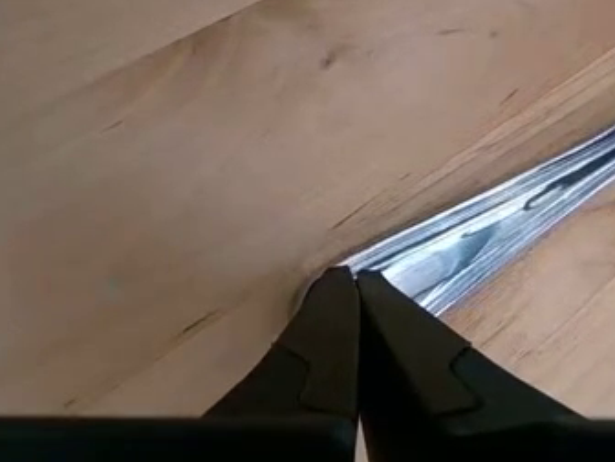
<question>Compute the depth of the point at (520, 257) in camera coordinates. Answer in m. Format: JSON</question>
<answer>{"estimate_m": 0.134}</answer>
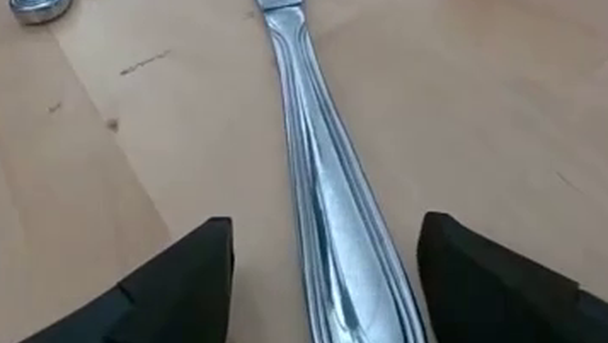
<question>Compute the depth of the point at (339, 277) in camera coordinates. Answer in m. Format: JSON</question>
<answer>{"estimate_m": 0.107}</answer>
